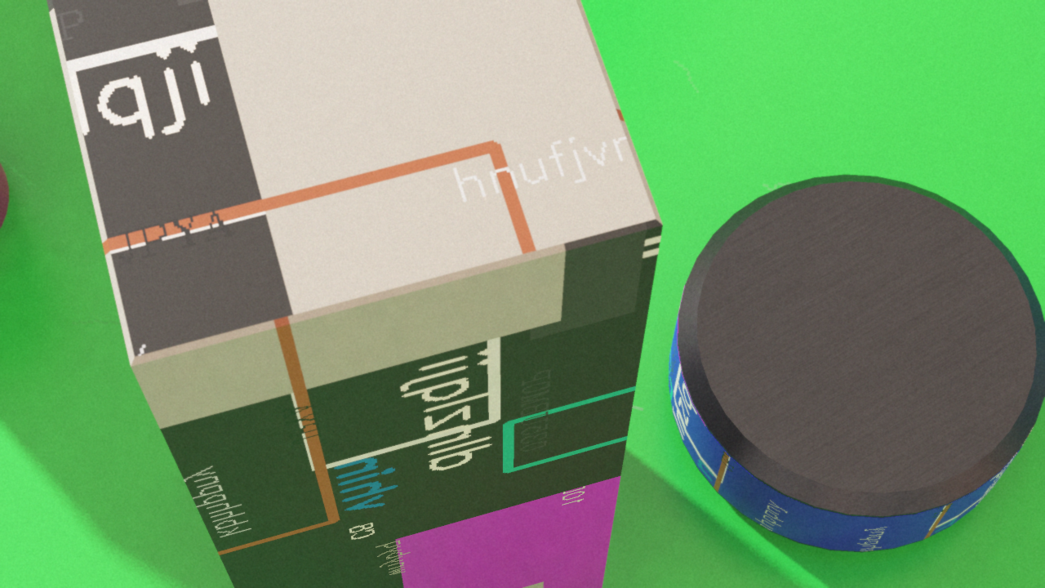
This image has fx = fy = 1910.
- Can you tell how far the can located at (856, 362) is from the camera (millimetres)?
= 429
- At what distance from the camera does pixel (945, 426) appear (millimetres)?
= 423
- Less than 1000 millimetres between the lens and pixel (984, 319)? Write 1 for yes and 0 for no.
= 1
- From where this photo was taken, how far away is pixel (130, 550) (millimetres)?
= 446
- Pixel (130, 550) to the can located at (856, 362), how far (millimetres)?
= 174
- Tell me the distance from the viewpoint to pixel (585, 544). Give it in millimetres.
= 381
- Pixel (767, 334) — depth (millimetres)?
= 432
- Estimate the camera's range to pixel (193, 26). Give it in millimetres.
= 267
